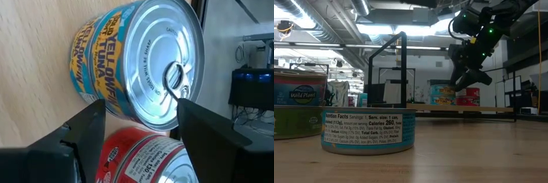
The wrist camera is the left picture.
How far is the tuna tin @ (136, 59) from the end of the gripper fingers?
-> 2.8 centimetres
